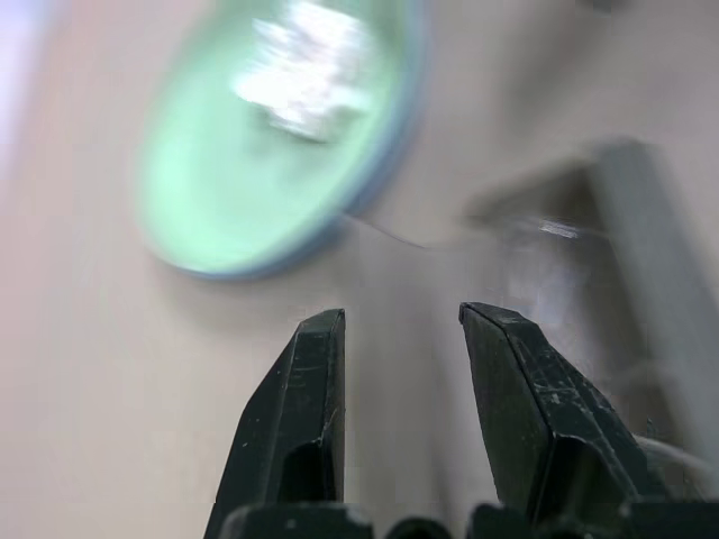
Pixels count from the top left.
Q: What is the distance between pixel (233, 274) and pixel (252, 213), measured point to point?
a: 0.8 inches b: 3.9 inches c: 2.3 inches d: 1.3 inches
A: d: 1.3 inches
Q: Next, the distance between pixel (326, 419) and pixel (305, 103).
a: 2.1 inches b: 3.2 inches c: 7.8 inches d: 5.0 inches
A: c: 7.8 inches
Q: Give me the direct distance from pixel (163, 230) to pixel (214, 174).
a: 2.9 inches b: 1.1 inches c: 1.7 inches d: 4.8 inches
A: c: 1.7 inches
